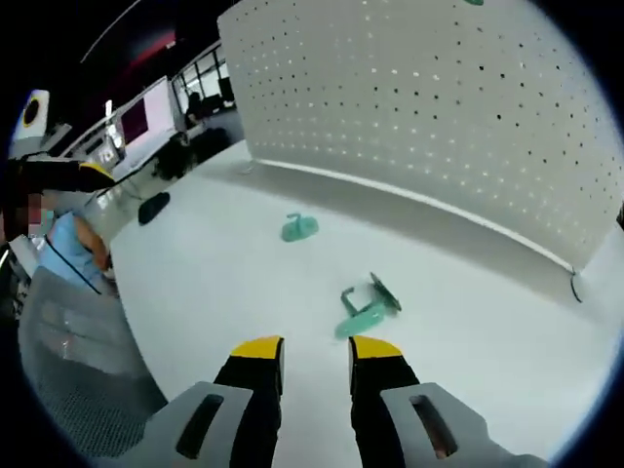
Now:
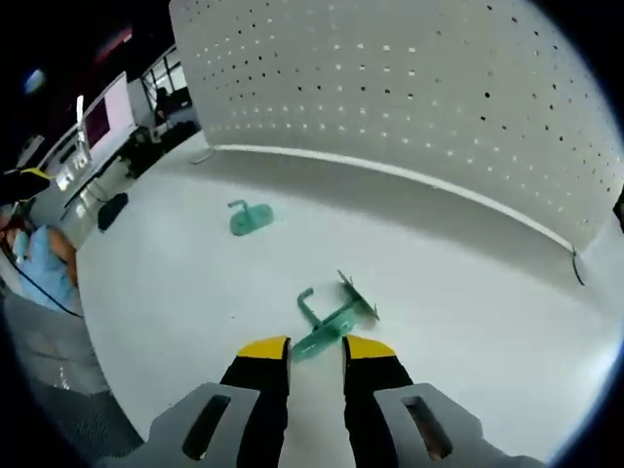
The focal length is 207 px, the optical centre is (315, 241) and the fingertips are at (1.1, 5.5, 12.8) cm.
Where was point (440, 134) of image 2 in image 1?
[455, 167]
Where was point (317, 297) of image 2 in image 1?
[356, 294]
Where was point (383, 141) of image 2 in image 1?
[410, 172]
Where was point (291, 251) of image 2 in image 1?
[334, 256]
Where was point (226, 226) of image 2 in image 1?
[276, 233]
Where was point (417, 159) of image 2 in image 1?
[437, 188]
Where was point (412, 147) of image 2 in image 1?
[433, 178]
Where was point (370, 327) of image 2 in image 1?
[394, 317]
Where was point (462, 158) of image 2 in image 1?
[473, 188]
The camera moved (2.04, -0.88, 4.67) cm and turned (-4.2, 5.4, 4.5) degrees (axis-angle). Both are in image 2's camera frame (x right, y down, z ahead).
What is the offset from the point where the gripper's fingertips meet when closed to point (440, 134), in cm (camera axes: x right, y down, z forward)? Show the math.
Match in image 1: (455, 167)
Lens distortion: too large to triangulate
Depth by eye ≈ 16.5 cm
Right of the camera ≈ 13.0 cm
Down from the camera ≈ -11.1 cm
From the fingertips = (right, down, depth) - fingertips = (13.0, -11.1, 16.5) - (1.1, 5.5, 12.8) = (11.9, -16.6, 3.7) cm
Between the fingers? no
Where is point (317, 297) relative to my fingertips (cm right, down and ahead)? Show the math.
Match in image 1: (356, 294)
Lens distortion: small
Corrected for the turn = (356, 294) rotated by (4.2, -5.4, -4.5) degrees = (339, 275)
Shift in x = 339 - 317 = 22 px
Pixels from centre = 339 - 315 = 24 px
Depth = (focal length × move right - pixels from centre × move ahead) / shift = (207 × 2.04 - 24 × 4.67) / 22 = (422.28 - 112.08) / 22 = 310.2 / 22 = 14.1 cm
Right of the camera ≈ 0.1 cm
Down from the camera ≈ 4.0 cm
From the fingertips = (right, down, depth) - fingertips = (0.1, 4.0, 14.1) - (1.1, 5.5, 12.8) = (-1.0, -1.5, 1.3) cm
Between the fingers? maybe
